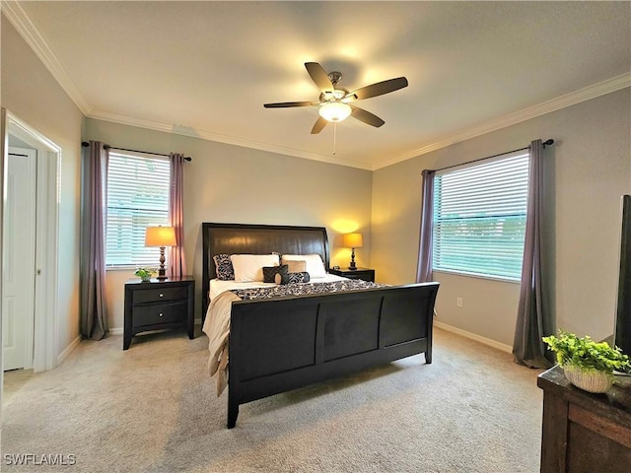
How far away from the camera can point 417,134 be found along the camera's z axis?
3.90 metres

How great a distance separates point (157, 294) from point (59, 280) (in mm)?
905

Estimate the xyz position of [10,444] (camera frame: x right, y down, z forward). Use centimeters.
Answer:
(-188, 128, 167)

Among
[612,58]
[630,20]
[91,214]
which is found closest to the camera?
[630,20]

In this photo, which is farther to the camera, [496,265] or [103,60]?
[496,265]

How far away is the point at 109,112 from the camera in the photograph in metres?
3.41

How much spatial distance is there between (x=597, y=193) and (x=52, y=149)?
17.0 feet

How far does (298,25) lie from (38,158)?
264cm

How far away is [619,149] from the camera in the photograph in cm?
250

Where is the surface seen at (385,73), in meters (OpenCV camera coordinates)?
(0.64, -1.48, 2.47)

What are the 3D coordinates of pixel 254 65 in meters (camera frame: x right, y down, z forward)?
(-0.53, -1.51, 2.39)

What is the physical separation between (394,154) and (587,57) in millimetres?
2748

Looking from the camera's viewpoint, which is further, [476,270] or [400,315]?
[476,270]

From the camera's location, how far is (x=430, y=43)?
2.09 m

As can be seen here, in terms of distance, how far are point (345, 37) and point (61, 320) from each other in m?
3.76

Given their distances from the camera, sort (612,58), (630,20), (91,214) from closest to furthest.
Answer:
(630,20) → (612,58) → (91,214)

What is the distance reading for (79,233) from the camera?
3.22m

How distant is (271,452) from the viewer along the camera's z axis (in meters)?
1.68

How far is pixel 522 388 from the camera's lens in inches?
96.9

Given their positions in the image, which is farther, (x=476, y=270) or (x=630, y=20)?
(x=476, y=270)

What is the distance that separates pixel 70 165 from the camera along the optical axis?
293cm

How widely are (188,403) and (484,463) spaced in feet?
6.84

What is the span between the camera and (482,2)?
1726 mm
